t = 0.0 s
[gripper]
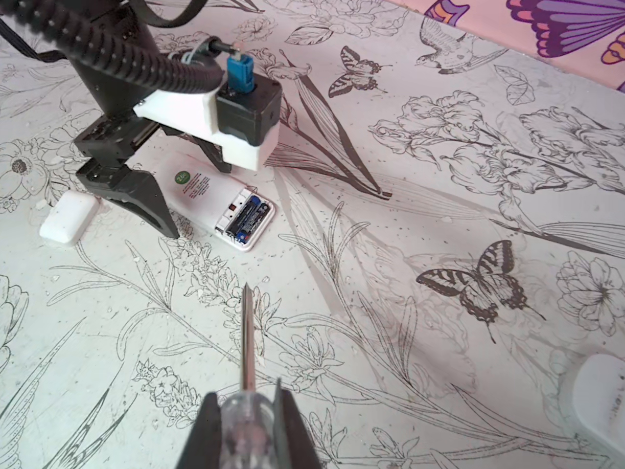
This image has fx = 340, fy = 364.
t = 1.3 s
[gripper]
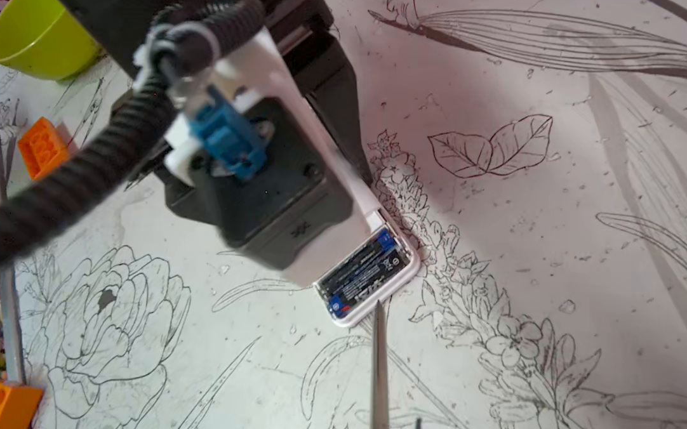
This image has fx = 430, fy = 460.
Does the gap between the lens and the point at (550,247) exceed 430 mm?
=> nope
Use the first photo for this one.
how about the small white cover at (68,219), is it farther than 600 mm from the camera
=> nope
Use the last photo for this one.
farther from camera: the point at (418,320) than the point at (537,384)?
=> yep
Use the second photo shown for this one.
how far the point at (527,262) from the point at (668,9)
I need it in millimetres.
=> 150 mm
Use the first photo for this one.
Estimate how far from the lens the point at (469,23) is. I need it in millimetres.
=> 515 mm
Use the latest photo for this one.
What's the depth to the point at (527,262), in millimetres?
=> 194 mm
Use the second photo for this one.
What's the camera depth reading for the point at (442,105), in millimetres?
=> 249 mm
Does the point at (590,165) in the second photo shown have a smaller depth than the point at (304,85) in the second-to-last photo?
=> yep
